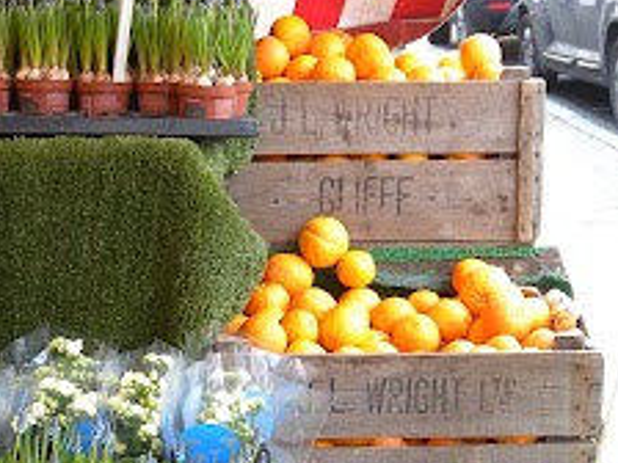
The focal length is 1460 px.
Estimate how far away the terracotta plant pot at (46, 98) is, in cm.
319.5
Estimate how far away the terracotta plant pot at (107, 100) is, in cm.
319.3
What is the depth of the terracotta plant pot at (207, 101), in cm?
315.8
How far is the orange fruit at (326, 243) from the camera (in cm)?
371.9
